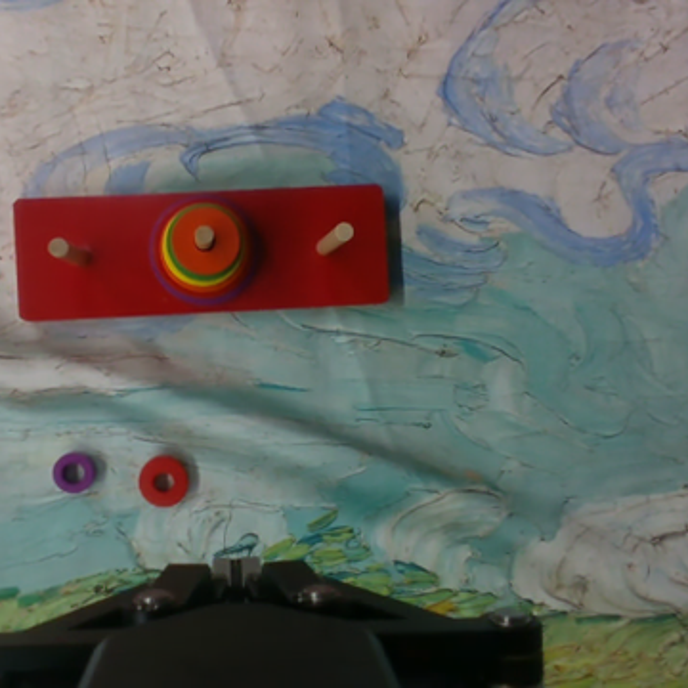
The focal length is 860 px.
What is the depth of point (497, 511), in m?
0.433
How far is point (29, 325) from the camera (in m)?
0.421
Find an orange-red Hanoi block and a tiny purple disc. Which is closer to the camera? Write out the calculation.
Orange-red Hanoi block: pixel (215, 251), depth ≈ 37.2 cm
Tiny purple disc: pixel (75, 461), depth ≈ 41.9 cm
Comparison: 37.2 < 41.9
Closer to the camera: orange-red Hanoi block
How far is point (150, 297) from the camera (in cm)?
41.5
